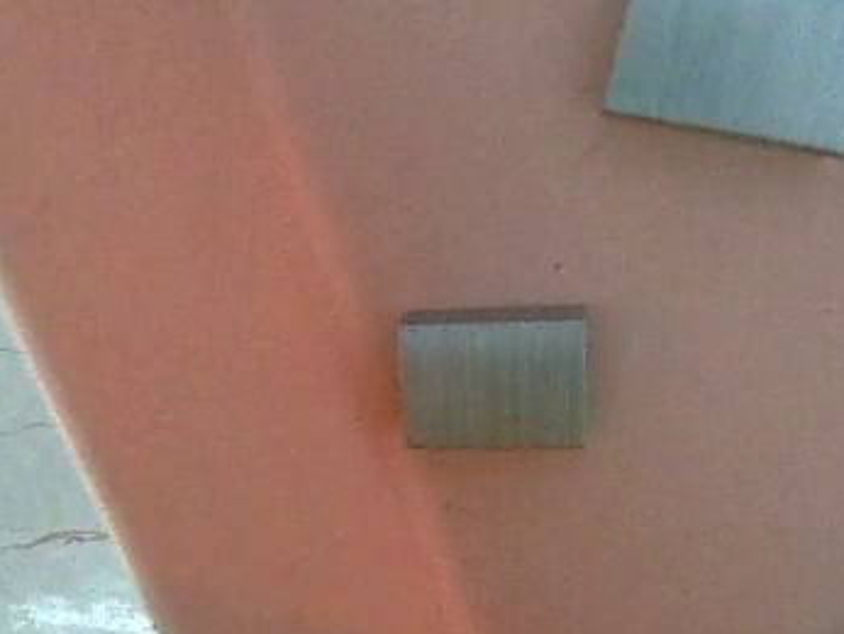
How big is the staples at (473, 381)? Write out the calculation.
Physical size ≈ 1.7 cm
Endpoints: (402, 384), (589, 377)
Apparent size = √((589 - 402)² + (384 - 377)²) = 187 px
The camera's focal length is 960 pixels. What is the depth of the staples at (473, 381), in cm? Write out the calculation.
Depth = focal length × physical size / apparent size = 960 × 1.7 / 187 = 8.7 cm
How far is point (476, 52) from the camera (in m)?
0.086
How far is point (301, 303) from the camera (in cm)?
8.8
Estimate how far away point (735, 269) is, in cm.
8.7
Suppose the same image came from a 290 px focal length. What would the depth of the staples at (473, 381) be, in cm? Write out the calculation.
Depth = focal length × physical size / apparent size = 290 × 1.7 / 187 = 2.6 cm
